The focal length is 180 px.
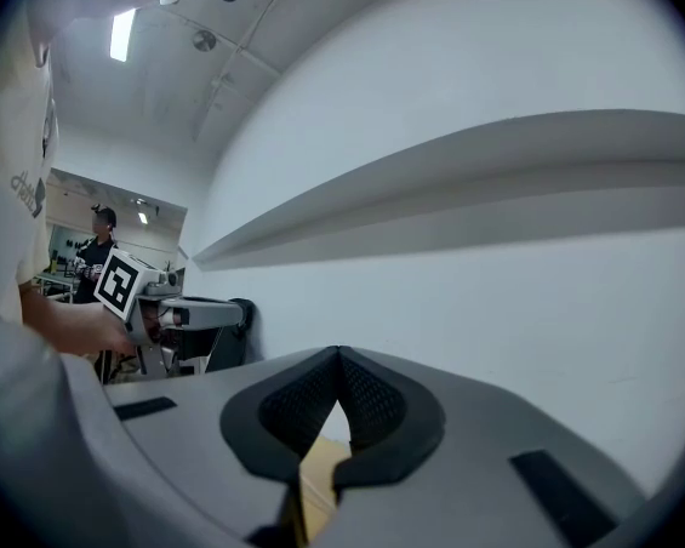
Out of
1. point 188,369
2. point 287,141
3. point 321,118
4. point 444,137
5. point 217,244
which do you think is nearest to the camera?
point 444,137

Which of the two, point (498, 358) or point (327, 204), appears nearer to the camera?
point (498, 358)

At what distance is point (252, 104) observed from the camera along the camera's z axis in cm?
136.0

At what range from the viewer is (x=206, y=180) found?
1.994m

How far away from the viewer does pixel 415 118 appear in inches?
10.37

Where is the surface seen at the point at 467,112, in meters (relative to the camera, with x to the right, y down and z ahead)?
(0.208, -0.263, 0.200)

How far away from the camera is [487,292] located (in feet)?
0.995

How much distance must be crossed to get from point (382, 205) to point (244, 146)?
4.276 ft

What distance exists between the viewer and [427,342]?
1.213 feet

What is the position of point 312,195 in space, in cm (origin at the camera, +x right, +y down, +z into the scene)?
(-8.3, -21.2, 46.6)

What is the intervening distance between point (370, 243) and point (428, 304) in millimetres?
221

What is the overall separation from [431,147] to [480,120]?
96 millimetres

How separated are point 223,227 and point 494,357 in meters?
1.282

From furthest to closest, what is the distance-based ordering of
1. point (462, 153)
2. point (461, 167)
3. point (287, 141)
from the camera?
point (287, 141), point (461, 167), point (462, 153)

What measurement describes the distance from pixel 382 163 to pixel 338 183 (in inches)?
4.85

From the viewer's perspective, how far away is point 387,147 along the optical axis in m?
0.298

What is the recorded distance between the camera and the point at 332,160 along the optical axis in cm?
39.5

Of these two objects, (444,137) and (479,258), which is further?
(479,258)

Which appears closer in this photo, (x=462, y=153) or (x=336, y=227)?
(x=462, y=153)

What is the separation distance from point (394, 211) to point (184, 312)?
475 mm

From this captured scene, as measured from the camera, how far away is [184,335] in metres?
0.204

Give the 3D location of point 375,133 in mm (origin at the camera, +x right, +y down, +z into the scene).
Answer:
(70, -295, 322)

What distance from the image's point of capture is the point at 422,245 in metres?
0.400
